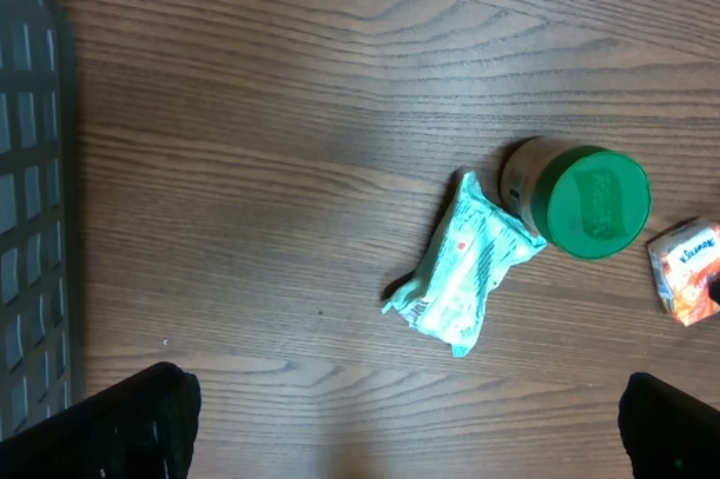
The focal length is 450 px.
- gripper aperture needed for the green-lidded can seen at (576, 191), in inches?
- approximately 2.3 inches
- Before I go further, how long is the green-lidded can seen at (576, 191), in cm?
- approximately 9.5 centimeters
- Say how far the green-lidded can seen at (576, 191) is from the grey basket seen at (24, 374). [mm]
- approximately 314 millimeters
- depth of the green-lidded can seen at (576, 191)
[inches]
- approximately 10.0 inches
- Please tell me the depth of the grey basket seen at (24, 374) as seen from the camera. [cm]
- approximately 23.3 centimeters
